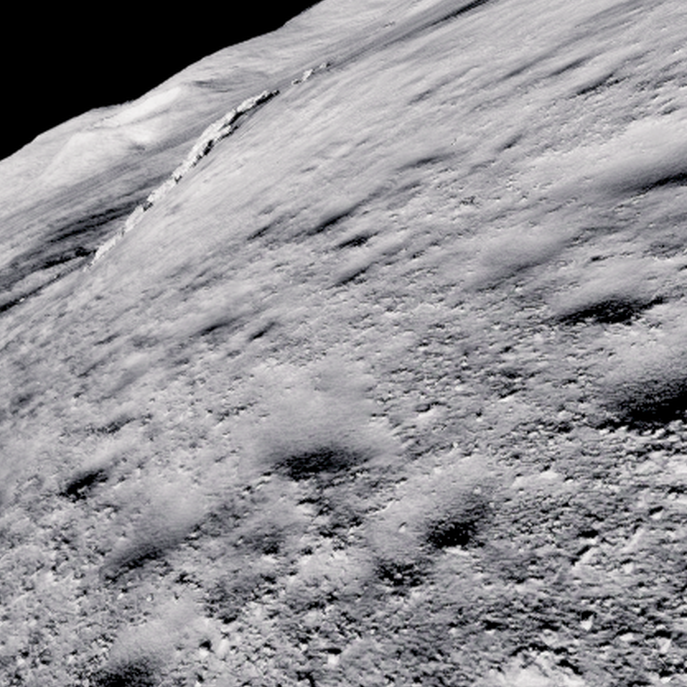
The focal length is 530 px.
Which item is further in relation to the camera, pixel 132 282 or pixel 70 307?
pixel 70 307

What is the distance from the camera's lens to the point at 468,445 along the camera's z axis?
3502 mm

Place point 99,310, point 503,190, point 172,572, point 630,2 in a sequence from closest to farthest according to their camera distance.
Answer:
point 172,572
point 503,190
point 630,2
point 99,310

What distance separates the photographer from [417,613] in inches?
108

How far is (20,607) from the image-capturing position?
14.9ft

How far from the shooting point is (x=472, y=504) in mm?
3118

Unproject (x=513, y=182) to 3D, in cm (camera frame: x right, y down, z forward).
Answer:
(198, -191, 651)

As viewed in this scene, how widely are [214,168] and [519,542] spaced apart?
637 inches

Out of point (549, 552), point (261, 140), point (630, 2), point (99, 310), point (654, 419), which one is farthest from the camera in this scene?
point (261, 140)

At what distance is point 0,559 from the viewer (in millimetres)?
5475

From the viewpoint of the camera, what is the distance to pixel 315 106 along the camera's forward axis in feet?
47.8

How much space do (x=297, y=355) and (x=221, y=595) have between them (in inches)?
106

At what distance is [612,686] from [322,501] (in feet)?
6.60

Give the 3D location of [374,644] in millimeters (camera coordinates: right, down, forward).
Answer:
(150, 1553, 2705)

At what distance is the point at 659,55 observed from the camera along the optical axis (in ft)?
23.0

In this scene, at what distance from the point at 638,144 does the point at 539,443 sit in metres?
4.12

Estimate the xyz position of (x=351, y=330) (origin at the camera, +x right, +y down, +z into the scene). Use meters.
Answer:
(0.06, -0.13, 5.52)

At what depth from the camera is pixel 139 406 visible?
687 centimetres

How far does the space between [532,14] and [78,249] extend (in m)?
50.0

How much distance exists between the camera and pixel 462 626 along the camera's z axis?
258 cm

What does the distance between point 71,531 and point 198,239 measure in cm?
833

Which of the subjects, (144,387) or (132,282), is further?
(132,282)

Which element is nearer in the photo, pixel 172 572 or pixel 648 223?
pixel 172 572
